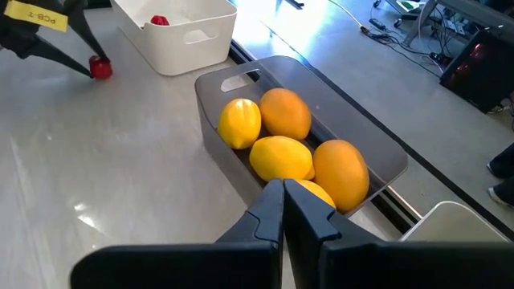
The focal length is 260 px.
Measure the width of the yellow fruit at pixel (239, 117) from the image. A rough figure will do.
Around 0.05 m across.
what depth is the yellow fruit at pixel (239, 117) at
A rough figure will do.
Depth: 0.28 m.
